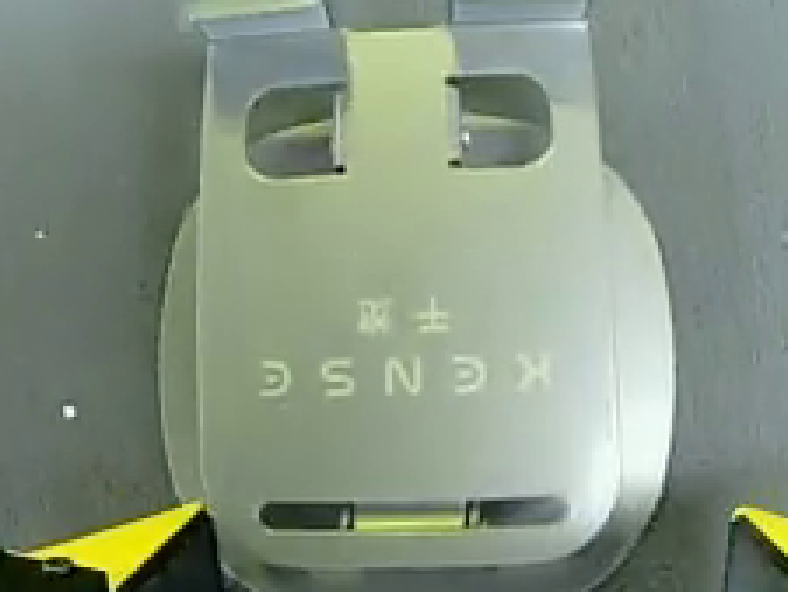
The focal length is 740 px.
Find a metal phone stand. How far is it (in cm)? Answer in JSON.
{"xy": [415, 334], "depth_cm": 9.8}
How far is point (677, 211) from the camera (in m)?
0.120
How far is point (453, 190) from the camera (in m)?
0.101
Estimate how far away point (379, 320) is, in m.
0.099
